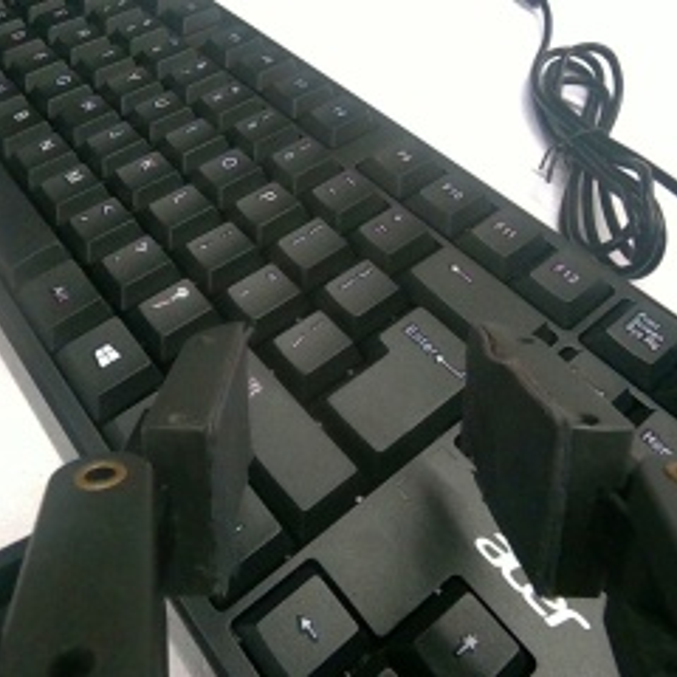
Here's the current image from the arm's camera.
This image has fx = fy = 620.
What's the minimum gripper opening that fits around the Enter key at pixel 390,413?
Answer: 2.1 cm
Which is farther out, the keyboard at pixel 173,190 or the Enter key at pixel 390,413?
[a] the Enter key [b] the keyboard
Answer: [b] the keyboard
How far away from the viewer does the Acer logo at pixel 557,613 sit?
[a] 3.3 cm [b] 10.9 cm [c] 6.0 cm
Answer: [b] 10.9 cm
Not the pixel distance, the real one: how far is the Enter key at pixel 390,413 from the Acer logo at pixel 557,613?
[a] 4.7 cm [b] 2.3 cm
Answer: [a] 4.7 cm
